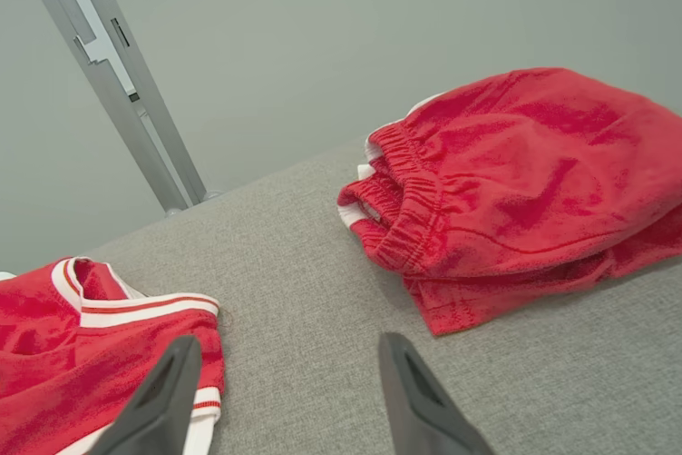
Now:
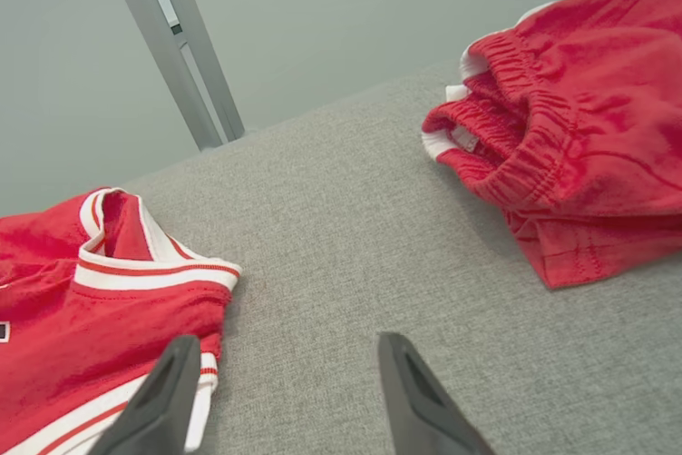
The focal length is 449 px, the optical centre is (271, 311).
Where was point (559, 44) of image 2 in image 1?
[441, 130]
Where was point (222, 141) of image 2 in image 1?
[186, 204]
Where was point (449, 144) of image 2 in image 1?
[360, 215]
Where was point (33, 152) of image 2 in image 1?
[5, 220]
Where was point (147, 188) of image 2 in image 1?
[110, 255]
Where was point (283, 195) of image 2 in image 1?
[226, 261]
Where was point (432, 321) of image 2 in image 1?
[342, 367]
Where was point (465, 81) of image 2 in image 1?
[370, 162]
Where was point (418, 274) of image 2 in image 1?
[333, 328]
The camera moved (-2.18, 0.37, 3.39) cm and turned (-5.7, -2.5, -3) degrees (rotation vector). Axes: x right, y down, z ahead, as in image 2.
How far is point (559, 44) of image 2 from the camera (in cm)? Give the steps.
Same point in image 1: (441, 130)
Lens distortion: too large to triangulate
Depth ≈ 20.4 cm
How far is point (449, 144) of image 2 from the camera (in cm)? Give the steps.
Same point in image 1: (360, 215)
Lens distortion: small
Without the rotation = (360, 215) rotated by (5.7, 2.5, 3) degrees = (390, 171)
Disparity in x = 390 - 449 = -59 px
Pixels from centre = 390 - 271 = 119 px
Depth = (focal length · move right - pixels from centre · move ahead) / disparity = (449 · (-2.18) - 119 · 3.39) / (-59) = (-978.82 - 403.41) / (-59) = -1382.23 / (-59) = 23.4 cm
